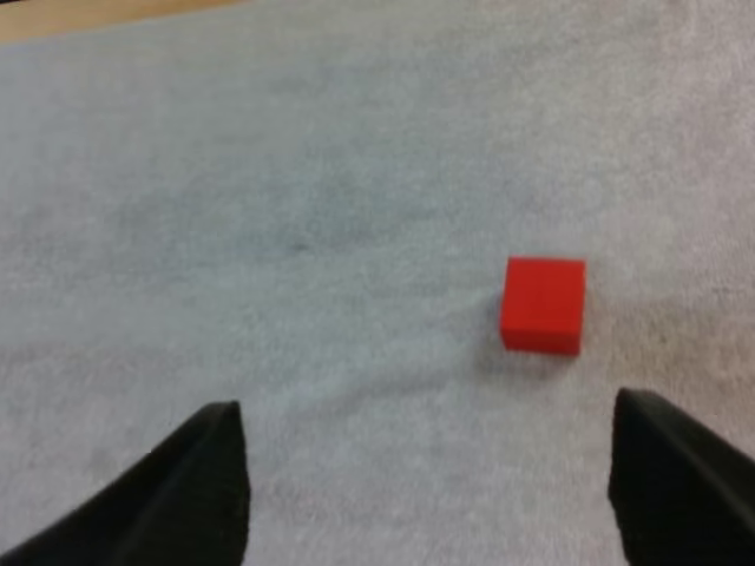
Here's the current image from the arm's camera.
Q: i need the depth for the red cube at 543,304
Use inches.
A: 14.2in
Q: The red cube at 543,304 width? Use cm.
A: 4.1cm
